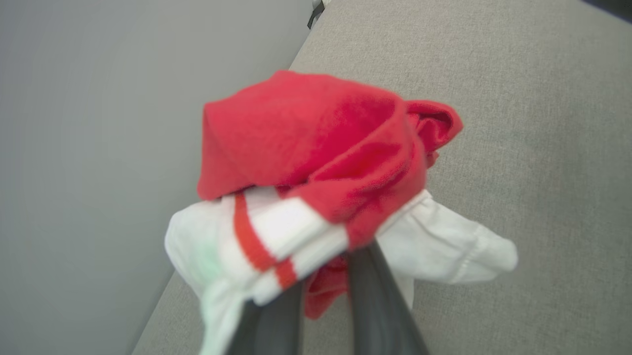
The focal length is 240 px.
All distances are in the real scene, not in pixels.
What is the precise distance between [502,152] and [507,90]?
0.082 metres

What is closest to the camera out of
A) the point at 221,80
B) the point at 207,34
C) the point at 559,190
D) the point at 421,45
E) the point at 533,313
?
the point at 533,313

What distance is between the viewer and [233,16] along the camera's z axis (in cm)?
49.1

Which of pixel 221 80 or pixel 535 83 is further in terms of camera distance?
pixel 221 80

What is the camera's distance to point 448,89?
0.283m

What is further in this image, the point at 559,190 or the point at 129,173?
the point at 129,173

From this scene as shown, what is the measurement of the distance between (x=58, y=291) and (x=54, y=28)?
0.388m

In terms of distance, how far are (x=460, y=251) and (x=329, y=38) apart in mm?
405

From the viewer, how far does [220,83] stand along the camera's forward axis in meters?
0.512

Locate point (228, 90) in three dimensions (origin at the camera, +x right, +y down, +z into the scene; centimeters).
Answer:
(-19.5, -17.8, 53.5)

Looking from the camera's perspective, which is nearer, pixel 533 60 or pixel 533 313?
pixel 533 313

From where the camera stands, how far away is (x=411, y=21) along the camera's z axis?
0.359m

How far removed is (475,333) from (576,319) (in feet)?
0.249

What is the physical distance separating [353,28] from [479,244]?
401 millimetres

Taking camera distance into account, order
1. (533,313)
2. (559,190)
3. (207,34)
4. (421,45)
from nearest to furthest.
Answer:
(533,313), (559,190), (421,45), (207,34)

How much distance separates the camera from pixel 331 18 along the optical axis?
0.438 m

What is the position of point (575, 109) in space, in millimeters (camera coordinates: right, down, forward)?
(268, -63, 236)

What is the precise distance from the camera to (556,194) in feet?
0.679

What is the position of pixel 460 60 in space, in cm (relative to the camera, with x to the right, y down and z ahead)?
(18.1, -13.8, 29.7)

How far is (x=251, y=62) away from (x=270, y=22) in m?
0.114

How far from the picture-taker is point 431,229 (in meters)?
0.094

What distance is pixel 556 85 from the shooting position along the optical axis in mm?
252

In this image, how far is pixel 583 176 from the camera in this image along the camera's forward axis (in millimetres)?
209
